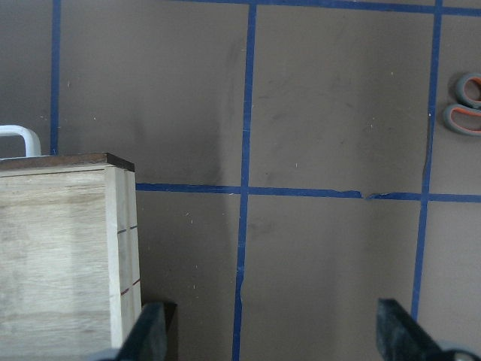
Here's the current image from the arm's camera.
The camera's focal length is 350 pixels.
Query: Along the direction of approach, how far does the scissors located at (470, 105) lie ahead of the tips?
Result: 304 millimetres along the approach axis.
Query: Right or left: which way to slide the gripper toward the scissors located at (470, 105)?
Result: Looks like right.
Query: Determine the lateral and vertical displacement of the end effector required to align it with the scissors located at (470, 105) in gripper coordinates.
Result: Shift 279 millimetres right and 125 millimetres up.
